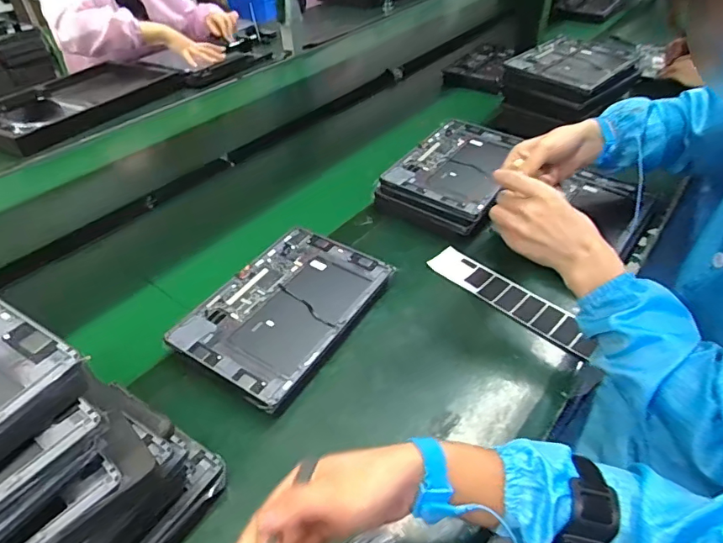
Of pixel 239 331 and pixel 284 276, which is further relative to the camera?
pixel 284 276

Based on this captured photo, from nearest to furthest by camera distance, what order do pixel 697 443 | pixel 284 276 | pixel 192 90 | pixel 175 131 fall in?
pixel 697 443
pixel 284 276
pixel 192 90
pixel 175 131

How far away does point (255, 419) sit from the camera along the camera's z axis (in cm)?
51.0

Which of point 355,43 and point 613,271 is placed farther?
point 355,43

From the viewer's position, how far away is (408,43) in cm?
191.2

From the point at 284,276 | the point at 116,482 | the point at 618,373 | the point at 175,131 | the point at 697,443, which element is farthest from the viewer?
the point at 175,131

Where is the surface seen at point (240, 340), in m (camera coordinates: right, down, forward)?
(-0.140, 0.081, 0.561)

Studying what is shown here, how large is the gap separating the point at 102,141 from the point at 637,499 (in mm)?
1284

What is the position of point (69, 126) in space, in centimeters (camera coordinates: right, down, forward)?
(-60.9, -30.2, 100.7)

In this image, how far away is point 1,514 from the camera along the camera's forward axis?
290mm

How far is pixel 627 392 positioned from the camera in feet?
1.534

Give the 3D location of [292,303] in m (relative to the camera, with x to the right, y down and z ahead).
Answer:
(-0.086, 0.040, 0.609)

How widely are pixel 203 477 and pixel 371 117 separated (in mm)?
996

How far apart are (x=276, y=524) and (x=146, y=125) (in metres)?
1.196

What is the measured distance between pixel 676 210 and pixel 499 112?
1.249ft

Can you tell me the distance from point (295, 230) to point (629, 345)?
17.42 inches

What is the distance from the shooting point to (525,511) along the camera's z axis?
1.165 feet

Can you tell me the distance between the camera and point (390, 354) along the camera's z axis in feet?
1.856

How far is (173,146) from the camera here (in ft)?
4.708

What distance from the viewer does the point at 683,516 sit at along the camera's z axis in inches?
13.19

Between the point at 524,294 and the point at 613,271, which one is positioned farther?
the point at 524,294

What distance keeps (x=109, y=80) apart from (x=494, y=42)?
3.140ft

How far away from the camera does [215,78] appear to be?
1.211 m
